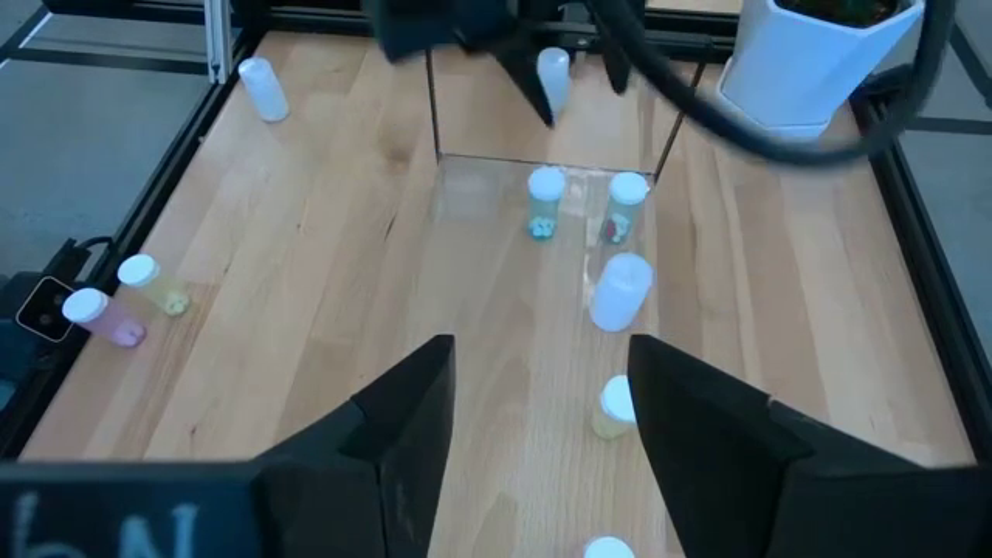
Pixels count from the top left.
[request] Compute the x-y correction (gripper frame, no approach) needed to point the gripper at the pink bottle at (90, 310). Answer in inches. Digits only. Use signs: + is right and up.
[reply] [-12.4, -4.0]
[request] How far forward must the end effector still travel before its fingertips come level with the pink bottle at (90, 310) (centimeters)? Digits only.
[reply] 24.2
